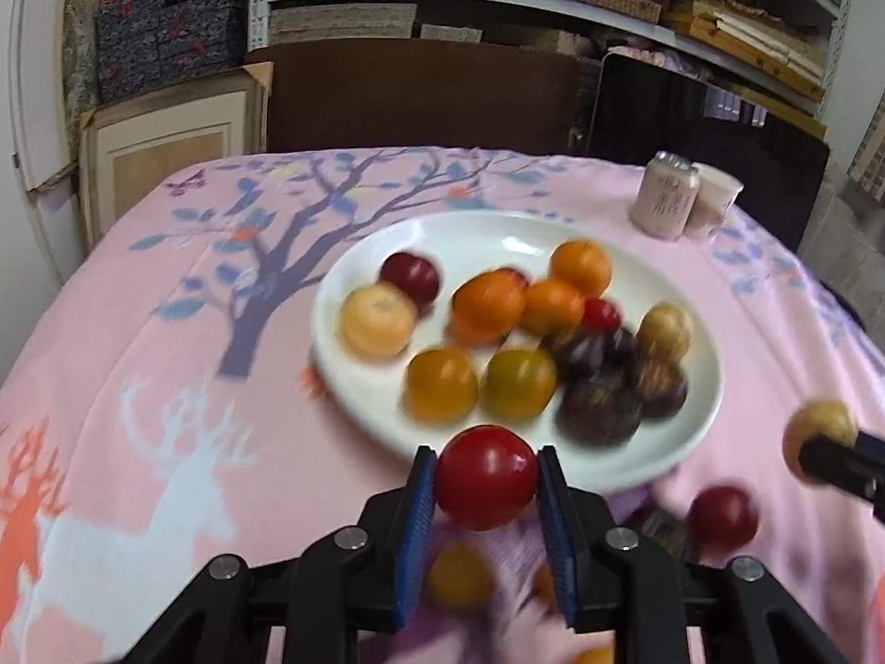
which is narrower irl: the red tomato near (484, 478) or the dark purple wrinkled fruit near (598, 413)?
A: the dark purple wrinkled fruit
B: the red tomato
B
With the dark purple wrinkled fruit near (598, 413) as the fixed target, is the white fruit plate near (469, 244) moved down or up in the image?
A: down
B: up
A
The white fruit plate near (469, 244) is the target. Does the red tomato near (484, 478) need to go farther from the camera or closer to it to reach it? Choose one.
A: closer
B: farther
B
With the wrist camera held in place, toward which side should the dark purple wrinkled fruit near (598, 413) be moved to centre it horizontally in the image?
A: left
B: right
A
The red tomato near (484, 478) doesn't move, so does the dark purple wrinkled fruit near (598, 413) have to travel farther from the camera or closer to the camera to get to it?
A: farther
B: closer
B
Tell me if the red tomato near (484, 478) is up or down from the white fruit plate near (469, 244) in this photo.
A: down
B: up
A
